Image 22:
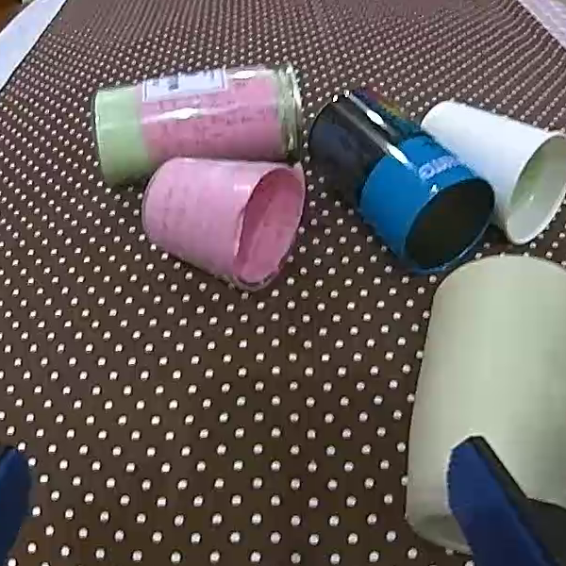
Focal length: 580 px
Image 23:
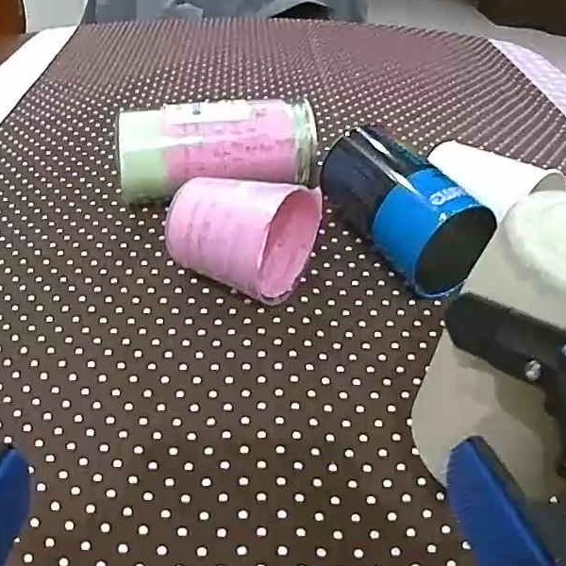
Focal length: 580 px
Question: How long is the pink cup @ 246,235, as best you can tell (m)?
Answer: Roughly 0.090 m.

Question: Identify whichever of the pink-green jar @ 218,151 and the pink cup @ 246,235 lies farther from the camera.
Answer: The pink-green jar is further away.

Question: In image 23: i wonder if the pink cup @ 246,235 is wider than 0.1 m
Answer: No

